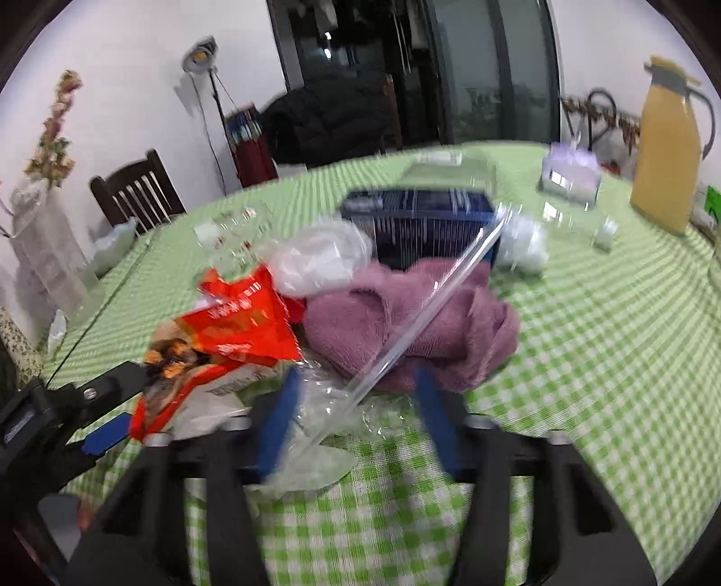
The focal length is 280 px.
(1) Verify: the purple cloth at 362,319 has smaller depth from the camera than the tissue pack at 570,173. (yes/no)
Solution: yes
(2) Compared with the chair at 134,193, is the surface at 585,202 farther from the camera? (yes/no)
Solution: no
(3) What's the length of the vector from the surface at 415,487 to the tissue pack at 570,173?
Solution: The direct distance between the surface at 415,487 and the tissue pack at 570,173 works out to 441 millimetres.
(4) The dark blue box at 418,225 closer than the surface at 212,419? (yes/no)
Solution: no
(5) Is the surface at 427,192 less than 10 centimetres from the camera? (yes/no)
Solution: no
